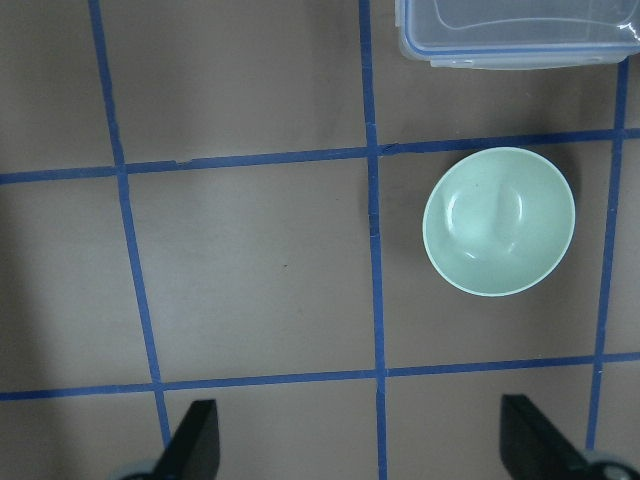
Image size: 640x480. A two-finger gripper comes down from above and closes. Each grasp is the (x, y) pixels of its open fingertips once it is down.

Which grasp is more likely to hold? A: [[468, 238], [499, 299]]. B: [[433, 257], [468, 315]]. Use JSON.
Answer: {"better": "A", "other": "finger_hits_object"}

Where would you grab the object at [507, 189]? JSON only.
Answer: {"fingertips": [[501, 194], [535, 144]]}

